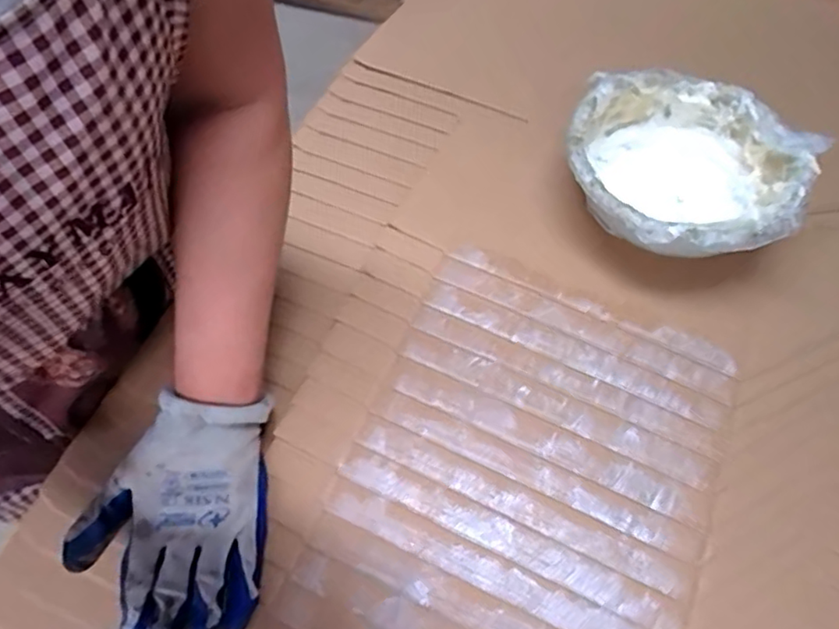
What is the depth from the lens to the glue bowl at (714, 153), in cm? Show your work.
Edge pixels: (566, 142), (831, 142)
Real span parallel to the image plane: about 22.3 cm
Span in pixels = 831 - 566 = 265 px
Focal length: about 600 px
Distance = focal length * real span / span in pixels = 600 * 22.3 / 265 = 50.5 cm
